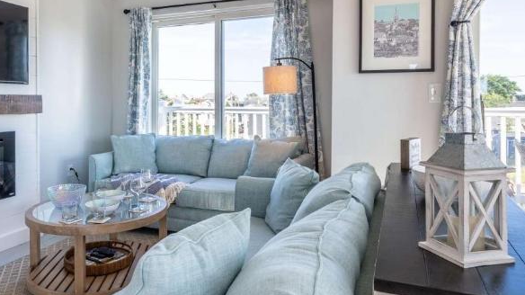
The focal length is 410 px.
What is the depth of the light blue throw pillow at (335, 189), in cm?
165.7
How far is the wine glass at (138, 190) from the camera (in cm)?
292.6
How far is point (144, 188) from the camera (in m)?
2.986
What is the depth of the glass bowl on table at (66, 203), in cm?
252.9
